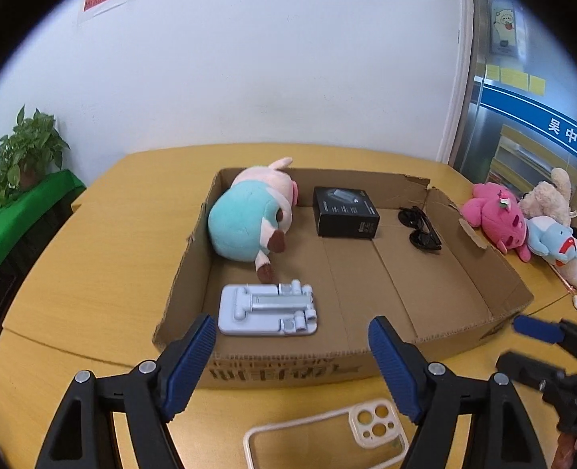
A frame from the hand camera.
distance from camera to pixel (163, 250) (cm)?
Roughly 35.4 centimetres
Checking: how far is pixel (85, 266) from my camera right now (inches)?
Roughly 12.1 inches
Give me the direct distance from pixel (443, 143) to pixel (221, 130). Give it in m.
Roughly 0.928 metres
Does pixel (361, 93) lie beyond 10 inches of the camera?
Yes
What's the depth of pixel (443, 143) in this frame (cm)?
Roughly 88.5 centimetres
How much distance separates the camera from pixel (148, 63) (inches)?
Roughly 23.6 inches
